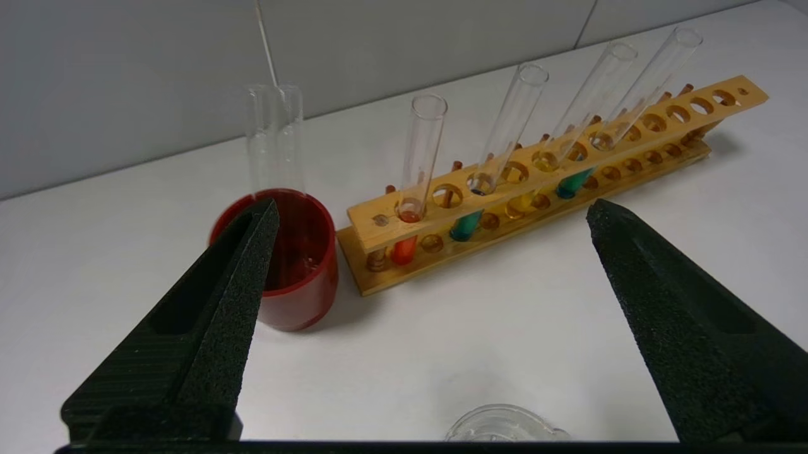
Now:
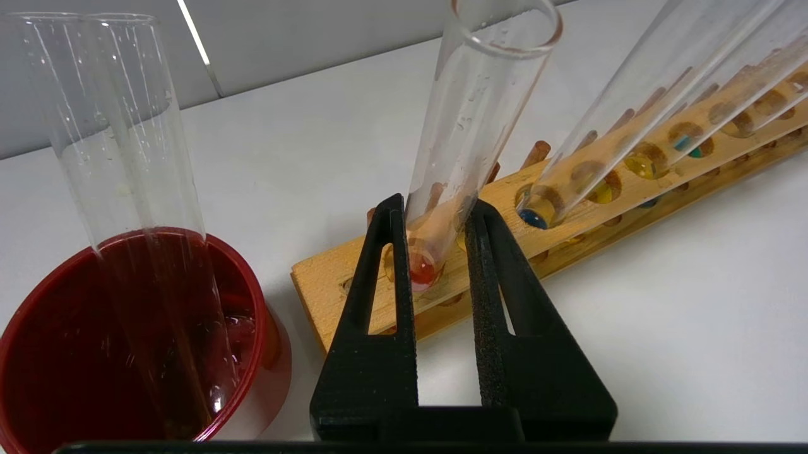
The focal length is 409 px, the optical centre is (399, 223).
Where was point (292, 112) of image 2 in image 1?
[345, 137]
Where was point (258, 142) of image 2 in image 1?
[323, 155]
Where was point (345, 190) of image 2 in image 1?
[379, 187]
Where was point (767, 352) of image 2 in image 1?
hidden
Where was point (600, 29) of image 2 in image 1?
[560, 85]
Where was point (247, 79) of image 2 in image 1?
[315, 115]
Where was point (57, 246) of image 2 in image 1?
[202, 214]
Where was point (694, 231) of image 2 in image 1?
hidden
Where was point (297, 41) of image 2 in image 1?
[350, 92]
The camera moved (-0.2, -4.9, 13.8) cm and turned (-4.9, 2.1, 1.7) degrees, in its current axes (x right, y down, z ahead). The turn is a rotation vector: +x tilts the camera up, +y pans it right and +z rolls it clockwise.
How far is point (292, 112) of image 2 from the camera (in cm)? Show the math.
Match in image 1: (345, 137)
Lens distortion: small
Corrected for the turn = (345, 137) rotated by (4.9, -2.1, -1.7) degrees = (325, 101)
Shift in x = 325 − 292 = 33 px
Pixels from centre = 325 − 399 = -74 px
Depth = (focal length × move right − pixels from centre × move ahead) / shift = (409 × (-0.2) − (-74) × 13.8) / 33 = (-81.8 − (-1021.2)) / 33 = 939.4 / 33 = 28.5 cm
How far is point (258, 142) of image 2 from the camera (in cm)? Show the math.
Match in image 1: (323, 155)
Lens distortion: small
Corrected for the turn = (323, 155) rotated by (4.9, -2.1, -1.7) degrees = (303, 120)
Shift in x = 303 − 258 = 45 px
Pixels from centre = 303 − 399 = -96 px
Depth = (focal length × move right − pixels from centre × move ahead) / shift = (409 × (-0.2) − (-96) × 13.8) / 45 = (-81.8 − (-1324.8)) / 45 = 1243 / 45 = 27.6 cm
